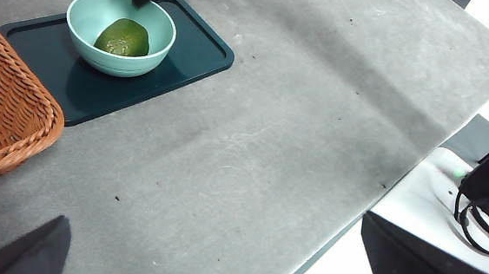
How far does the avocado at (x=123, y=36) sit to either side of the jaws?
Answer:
Left by 110 mm.
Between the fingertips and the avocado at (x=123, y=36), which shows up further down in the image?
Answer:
The fingertips.
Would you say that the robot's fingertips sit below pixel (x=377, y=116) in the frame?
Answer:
Yes.
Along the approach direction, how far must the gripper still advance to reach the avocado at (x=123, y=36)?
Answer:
362 mm.
